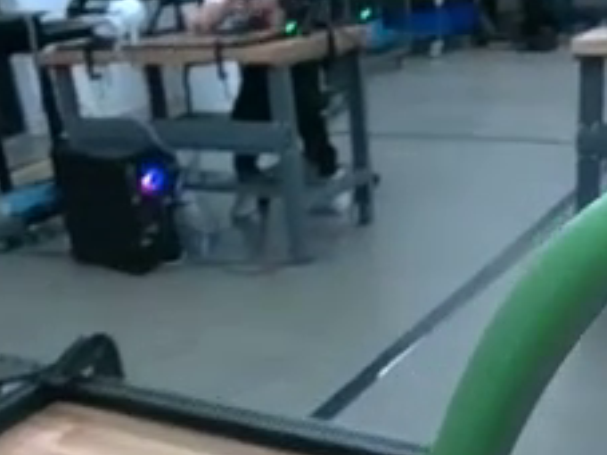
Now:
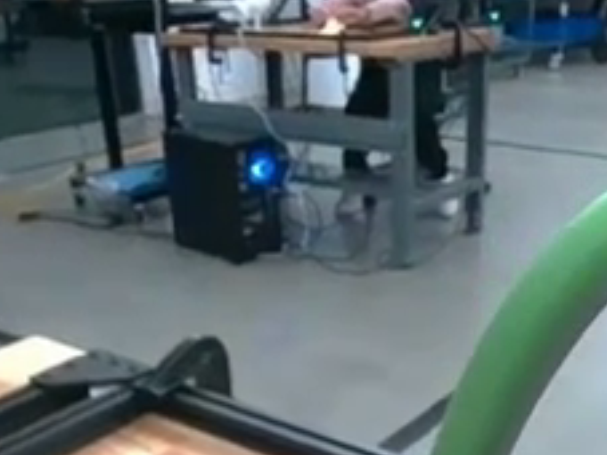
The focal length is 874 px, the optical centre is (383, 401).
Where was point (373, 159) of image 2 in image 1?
[262, 161]
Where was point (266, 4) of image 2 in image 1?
[140, 17]
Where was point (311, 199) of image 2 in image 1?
[205, 205]
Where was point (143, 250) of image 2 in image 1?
[42, 269]
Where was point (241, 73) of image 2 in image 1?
[123, 87]
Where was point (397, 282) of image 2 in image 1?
[295, 277]
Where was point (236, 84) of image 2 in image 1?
[118, 98]
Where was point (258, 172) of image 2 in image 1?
[149, 184]
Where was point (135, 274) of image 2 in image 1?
[36, 294]
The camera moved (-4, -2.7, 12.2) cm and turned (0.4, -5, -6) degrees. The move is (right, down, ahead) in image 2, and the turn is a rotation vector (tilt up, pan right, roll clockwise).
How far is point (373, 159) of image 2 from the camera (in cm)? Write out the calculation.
Same point in image 1: (262, 161)
Lens distortion: small
Without the rotation = (262, 161) rotated by (-0.4, 5, 6) degrees = (364, 162)
Parallax in x = 364 - 373 = -9 px, too small to triangulate
Estimated depth ≈ 376.7 cm
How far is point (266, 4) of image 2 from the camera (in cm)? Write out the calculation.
Same point in image 1: (140, 17)
Lens distortion: small
Without the rotation = (140, 17) rotated by (-0.4, 5, 6) degrees = (261, 12)
Parallax in y = 12 - 4 = 8 px, too small to triangulate
Estimated depth ≈ 349.2 cm
